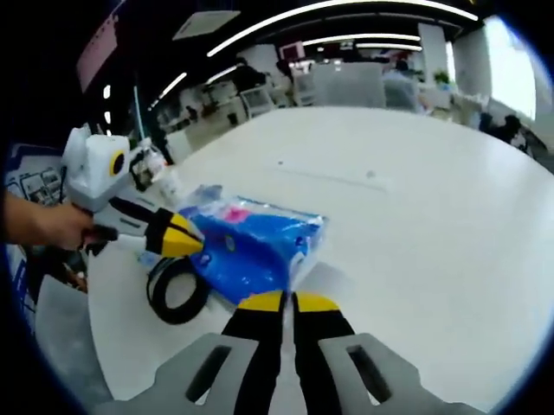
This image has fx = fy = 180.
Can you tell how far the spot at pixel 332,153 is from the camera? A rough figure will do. about 391 mm
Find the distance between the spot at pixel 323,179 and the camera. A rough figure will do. about 323 mm
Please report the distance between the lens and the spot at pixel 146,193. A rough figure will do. about 537 mm
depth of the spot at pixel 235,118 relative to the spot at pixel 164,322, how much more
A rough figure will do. about 3907 mm
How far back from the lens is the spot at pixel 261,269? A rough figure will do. about 153 mm
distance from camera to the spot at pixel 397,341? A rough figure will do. about 113 mm
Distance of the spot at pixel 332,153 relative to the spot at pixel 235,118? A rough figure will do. about 4484 mm
